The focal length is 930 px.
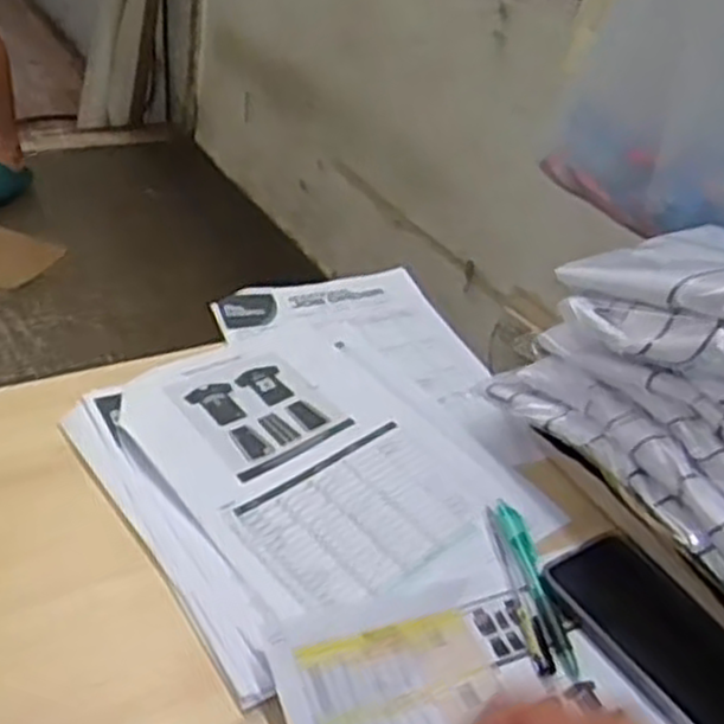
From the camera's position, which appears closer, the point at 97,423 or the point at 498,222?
the point at 97,423

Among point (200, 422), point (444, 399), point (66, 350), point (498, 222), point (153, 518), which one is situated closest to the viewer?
point (153, 518)

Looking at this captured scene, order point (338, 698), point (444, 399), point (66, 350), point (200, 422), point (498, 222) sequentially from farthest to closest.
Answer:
1. point (66, 350)
2. point (498, 222)
3. point (444, 399)
4. point (200, 422)
5. point (338, 698)

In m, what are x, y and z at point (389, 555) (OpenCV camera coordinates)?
(0.019, 0.131, 0.672)

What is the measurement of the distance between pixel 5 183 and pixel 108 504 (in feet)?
7.370

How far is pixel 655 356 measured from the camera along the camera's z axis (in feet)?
2.066

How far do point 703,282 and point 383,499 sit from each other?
27.7cm

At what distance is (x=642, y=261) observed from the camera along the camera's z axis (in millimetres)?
682

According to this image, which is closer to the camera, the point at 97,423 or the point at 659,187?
the point at 97,423

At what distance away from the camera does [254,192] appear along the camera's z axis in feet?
9.238

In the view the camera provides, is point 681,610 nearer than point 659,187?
Yes

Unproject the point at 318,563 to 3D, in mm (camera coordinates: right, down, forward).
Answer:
(-30, 134, 658)

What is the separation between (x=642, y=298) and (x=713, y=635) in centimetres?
22.9

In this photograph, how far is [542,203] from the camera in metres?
1.648

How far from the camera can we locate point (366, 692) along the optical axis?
1.929 ft

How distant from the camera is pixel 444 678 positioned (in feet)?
1.984

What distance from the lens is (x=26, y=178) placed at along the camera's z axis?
2677 mm

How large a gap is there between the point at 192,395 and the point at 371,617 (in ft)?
0.766

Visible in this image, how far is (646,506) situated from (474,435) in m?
0.172

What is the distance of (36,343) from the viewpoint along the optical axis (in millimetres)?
2036

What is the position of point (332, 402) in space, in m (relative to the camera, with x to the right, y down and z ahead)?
(-0.025, 0.031, 0.787)

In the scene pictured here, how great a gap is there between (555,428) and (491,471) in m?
0.073

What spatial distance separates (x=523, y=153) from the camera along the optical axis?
1.644 metres
